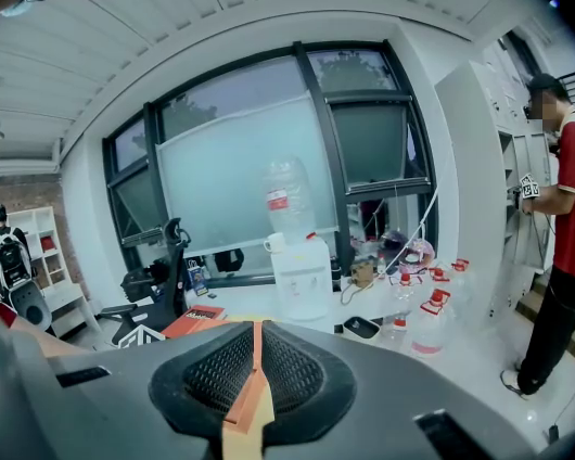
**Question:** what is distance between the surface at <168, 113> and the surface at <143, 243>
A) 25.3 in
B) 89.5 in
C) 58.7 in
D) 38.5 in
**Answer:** C)

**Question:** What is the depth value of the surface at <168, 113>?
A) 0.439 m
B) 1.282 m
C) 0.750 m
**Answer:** B)

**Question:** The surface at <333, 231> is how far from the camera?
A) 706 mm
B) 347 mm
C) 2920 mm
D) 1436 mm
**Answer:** D)

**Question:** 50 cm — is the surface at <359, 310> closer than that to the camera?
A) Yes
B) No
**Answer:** B)

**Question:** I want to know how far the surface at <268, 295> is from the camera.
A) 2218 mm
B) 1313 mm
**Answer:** B)

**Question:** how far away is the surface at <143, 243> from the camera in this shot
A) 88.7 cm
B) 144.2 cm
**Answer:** B)

